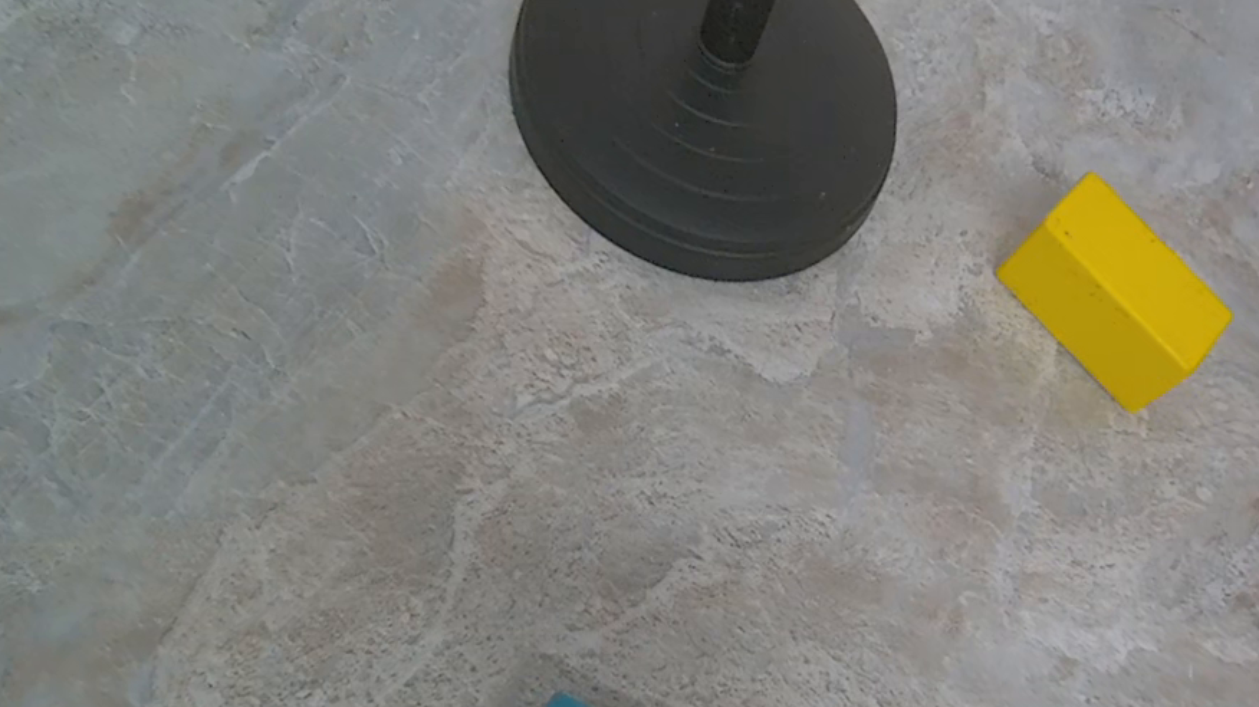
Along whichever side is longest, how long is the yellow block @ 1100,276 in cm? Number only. 6
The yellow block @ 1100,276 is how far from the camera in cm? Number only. 26
